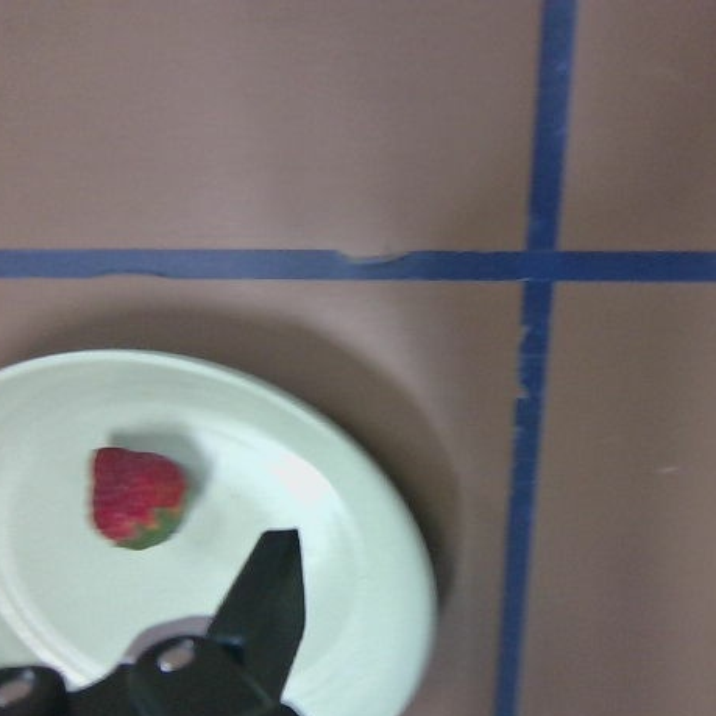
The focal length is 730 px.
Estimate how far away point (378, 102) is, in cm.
21.0
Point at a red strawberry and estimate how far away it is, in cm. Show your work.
Pixel: (139, 487)
Edge pixels: (136, 548), (141, 453)
Apparent size = √((141 - 136)² + (548 - 453)²) = 95 px
Actual size ≈ 3.3 cm
Depth = focal length × actual size / apparent size = 730 × 3.3 / 95 = 25.4 cm
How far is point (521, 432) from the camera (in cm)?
25.1
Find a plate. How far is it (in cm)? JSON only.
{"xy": [46, 591], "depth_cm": 28.4}
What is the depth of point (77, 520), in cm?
27.1
